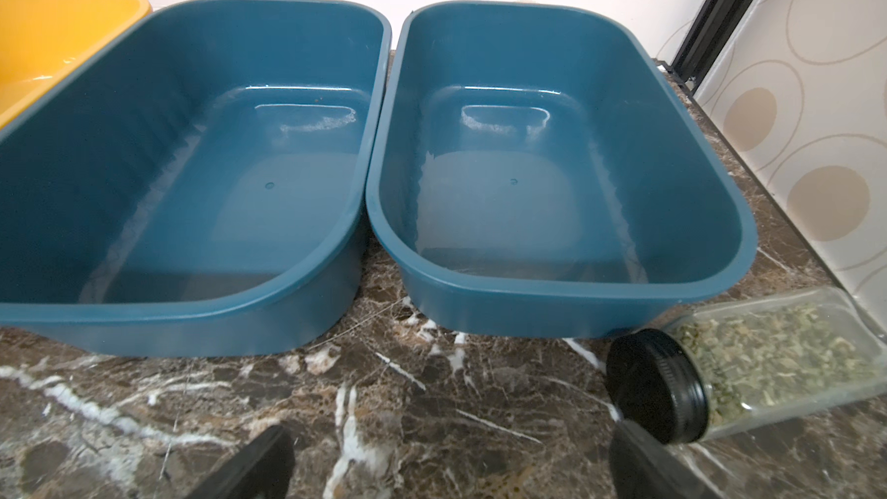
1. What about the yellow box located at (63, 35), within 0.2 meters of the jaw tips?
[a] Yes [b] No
[b]
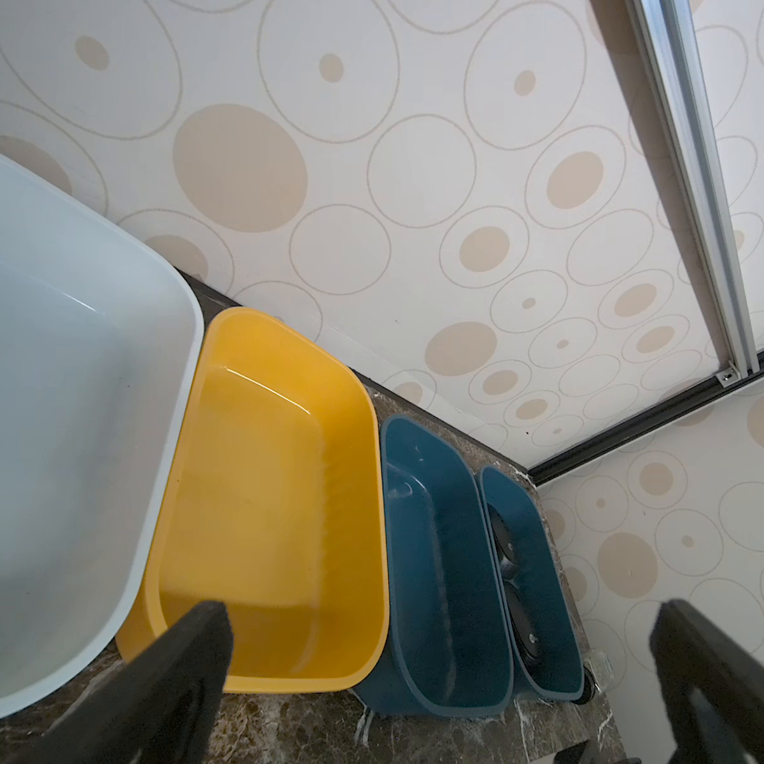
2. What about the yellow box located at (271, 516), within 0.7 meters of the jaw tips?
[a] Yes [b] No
[a]
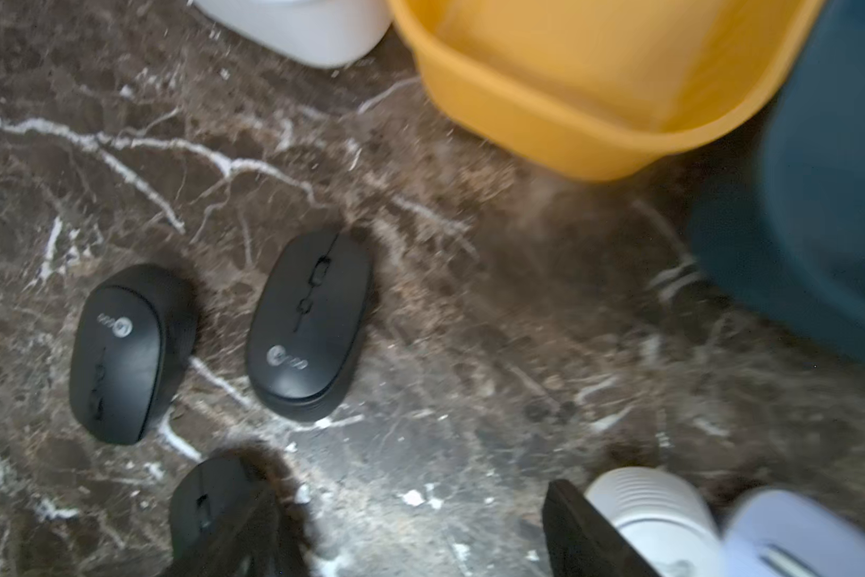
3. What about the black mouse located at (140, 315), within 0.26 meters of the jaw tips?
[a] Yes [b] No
[a]
